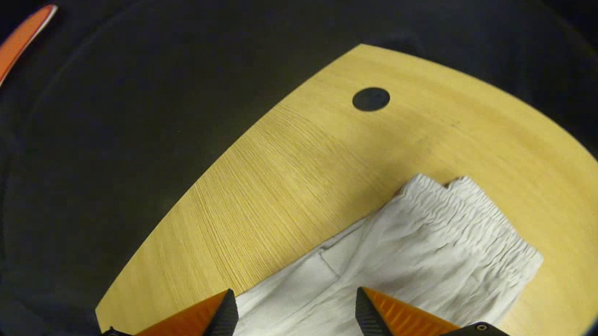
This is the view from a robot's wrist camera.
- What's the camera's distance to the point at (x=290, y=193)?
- 11.7 inches from the camera.
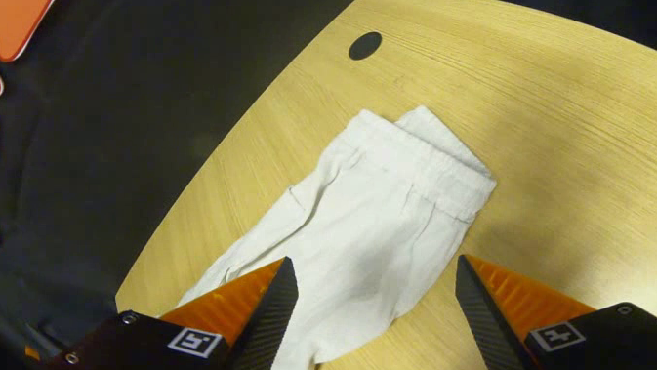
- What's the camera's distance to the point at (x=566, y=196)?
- 7.0 inches from the camera.
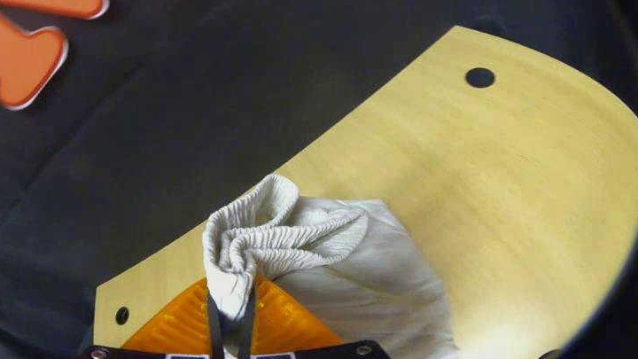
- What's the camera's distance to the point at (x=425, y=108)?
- 19.0 inches from the camera.
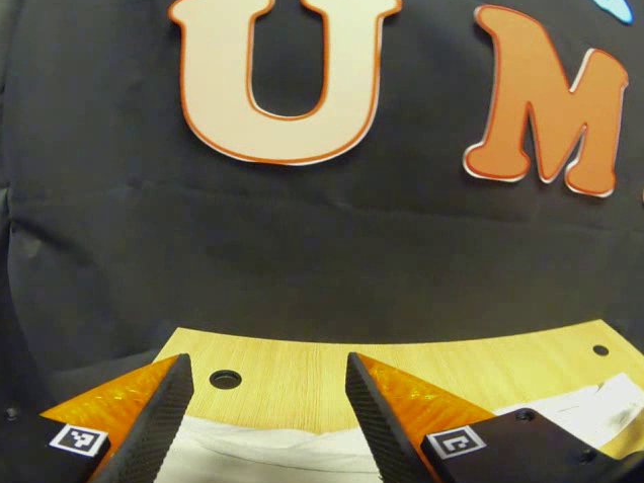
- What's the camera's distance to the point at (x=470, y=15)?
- 13.1 inches from the camera.
